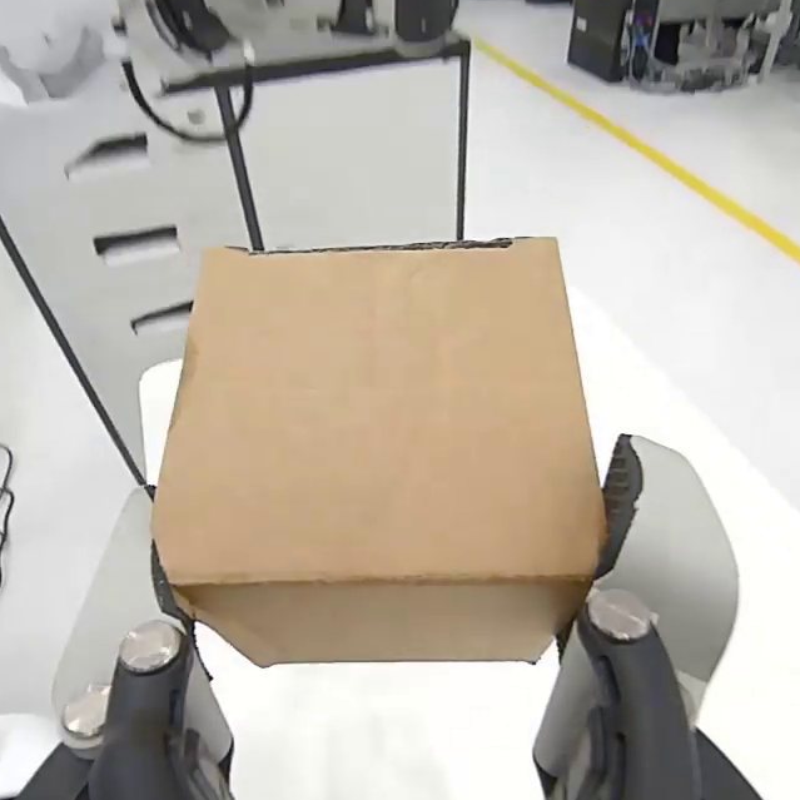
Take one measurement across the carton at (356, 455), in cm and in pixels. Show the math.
Real size ≈ 7.8 cm
Edges: (163, 463), (593, 447)
Size in pixels = √((593 − 163)² + (463 − 447)²) = 430 px
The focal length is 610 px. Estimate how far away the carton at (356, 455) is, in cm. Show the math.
Distance = focal length × real size / size in pixels = 610 × 7.8 / 430 = 11.1 cm
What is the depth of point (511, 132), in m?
2.88
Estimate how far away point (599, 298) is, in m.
1.96
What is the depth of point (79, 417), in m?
1.73
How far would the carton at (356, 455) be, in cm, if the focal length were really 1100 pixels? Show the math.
Distance = focal length × real size / size in pixels = 1100 × 7.8 / 430 = 20.0 cm
